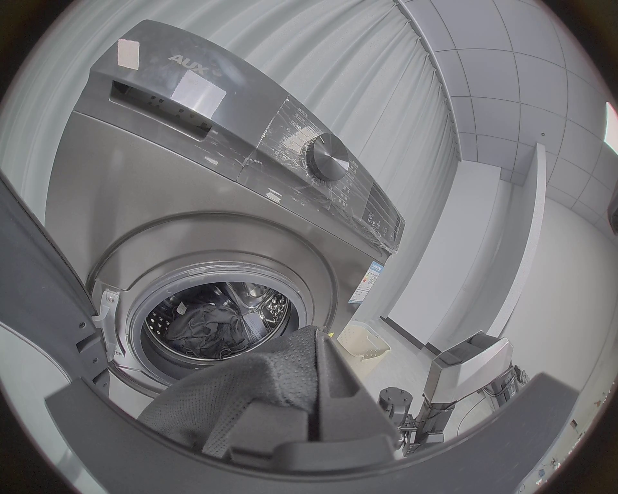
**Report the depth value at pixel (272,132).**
15.4 centimeters.

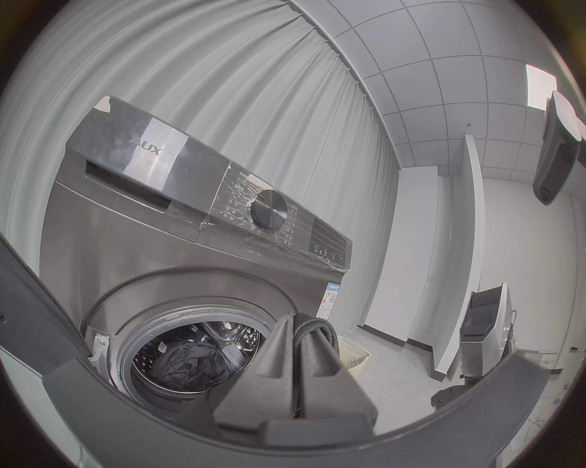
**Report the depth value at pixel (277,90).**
80.2 centimeters.

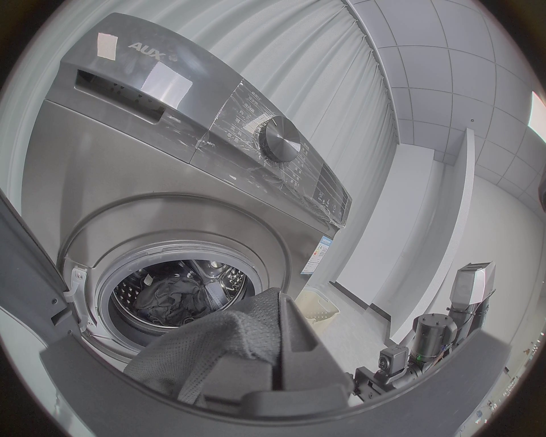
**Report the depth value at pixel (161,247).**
15.8 centimeters.

